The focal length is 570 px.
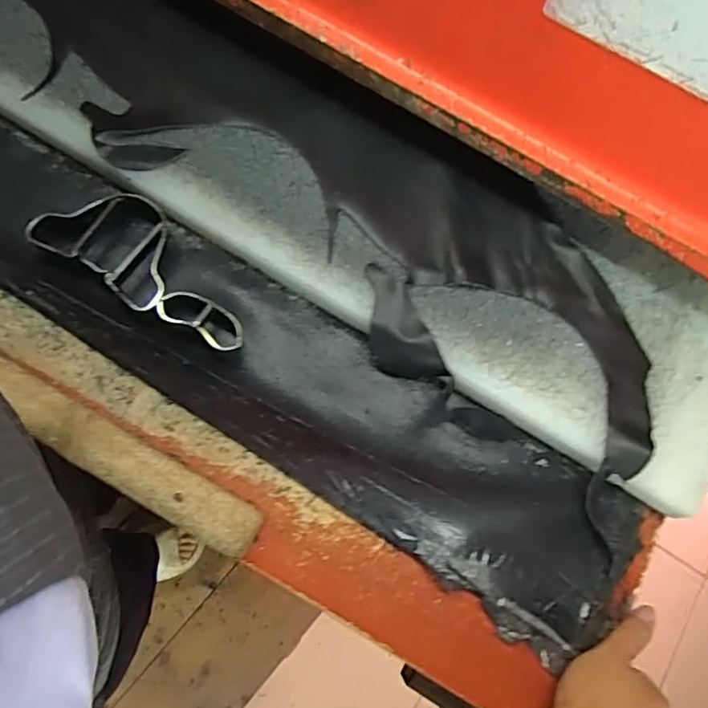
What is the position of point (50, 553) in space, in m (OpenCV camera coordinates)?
(-0.151, 0.099, 0.285)

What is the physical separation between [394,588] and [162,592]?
94.5 cm

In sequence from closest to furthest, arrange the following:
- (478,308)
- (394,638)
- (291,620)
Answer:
(394,638)
(478,308)
(291,620)

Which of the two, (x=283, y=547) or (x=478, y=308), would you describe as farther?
(x=478, y=308)

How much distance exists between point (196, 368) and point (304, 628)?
0.97 meters

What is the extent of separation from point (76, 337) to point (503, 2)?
1.404 feet

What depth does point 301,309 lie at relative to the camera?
53.5cm

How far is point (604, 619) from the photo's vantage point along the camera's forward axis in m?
0.46

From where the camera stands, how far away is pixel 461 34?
45.1 centimetres

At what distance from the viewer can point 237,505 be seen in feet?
1.47

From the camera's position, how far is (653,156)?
0.49 meters

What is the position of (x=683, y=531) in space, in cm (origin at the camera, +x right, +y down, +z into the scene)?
(90.4, 48.8, 157.6)

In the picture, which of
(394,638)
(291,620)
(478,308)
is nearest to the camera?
(394,638)

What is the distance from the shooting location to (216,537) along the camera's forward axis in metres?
0.43

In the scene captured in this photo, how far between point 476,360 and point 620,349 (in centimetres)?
13.2

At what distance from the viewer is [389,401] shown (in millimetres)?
521

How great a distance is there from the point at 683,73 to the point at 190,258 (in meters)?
0.41

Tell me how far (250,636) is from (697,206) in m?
1.18

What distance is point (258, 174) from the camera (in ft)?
1.73

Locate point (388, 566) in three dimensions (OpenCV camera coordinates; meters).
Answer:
(0.028, 0.172, 0.464)

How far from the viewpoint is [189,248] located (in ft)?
1.77

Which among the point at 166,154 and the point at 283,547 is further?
the point at 166,154

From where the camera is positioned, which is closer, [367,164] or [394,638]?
[394,638]
